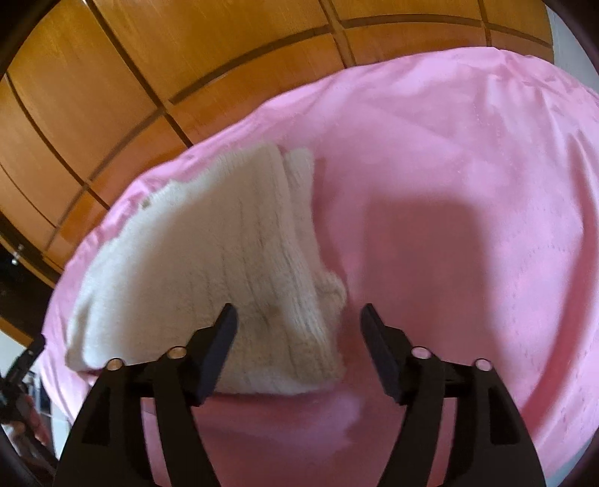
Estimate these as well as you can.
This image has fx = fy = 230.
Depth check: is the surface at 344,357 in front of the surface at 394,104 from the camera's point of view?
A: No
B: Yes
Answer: B
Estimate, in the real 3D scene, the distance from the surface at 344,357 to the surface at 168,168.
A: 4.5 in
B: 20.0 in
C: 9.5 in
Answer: B
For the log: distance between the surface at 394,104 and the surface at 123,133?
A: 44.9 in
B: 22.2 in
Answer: B
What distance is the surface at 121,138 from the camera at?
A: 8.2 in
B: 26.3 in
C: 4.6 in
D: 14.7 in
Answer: D
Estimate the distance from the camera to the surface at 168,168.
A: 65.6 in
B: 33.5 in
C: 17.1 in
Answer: C
